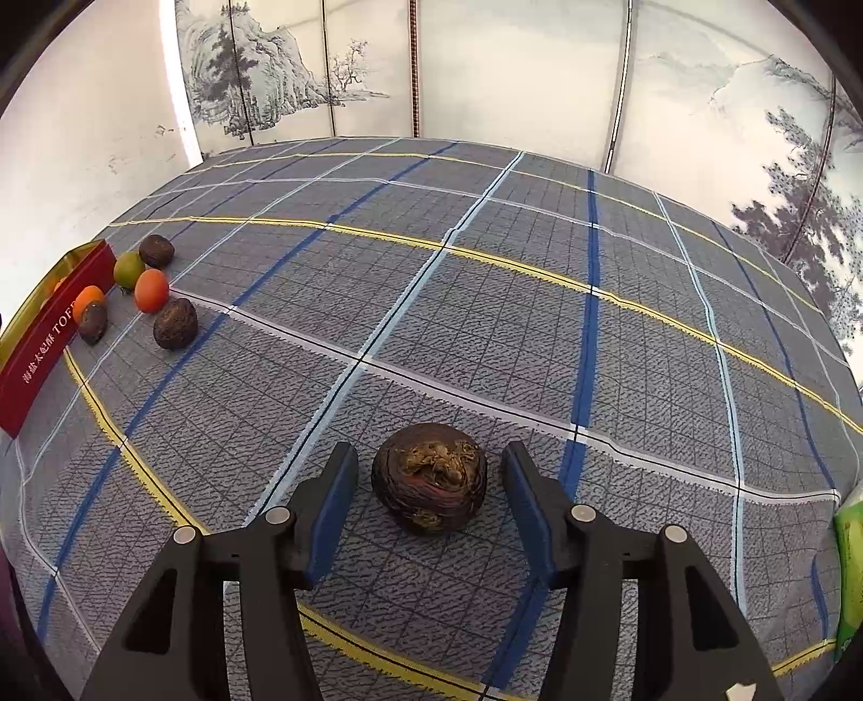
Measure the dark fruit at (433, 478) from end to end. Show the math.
Physical size ≈ 3.7 cm
Endpoints: (392, 435), (470, 518)
Size in pixels = sqrt((470 - 392)^2 + (518 - 435)^2) = 114 px
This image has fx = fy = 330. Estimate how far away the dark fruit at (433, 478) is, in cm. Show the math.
Distance = focal length * physical size / size in pixels = 330 * 3.7 / 114 = 10.7 cm
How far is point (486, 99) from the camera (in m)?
0.59
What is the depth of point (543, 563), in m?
0.07
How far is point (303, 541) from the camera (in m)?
0.07
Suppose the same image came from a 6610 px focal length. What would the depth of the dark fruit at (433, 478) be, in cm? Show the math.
Distance = focal length * physical size / size in pixels = 6610 * 3.7 / 114 = 214.5 cm
